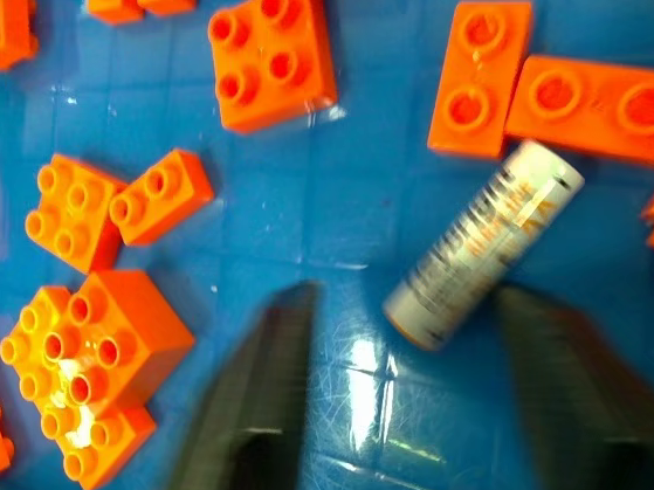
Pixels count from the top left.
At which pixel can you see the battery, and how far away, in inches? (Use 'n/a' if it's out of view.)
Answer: (482, 259), 3.9 inches
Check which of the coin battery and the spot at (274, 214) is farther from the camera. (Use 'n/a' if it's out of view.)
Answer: n/a
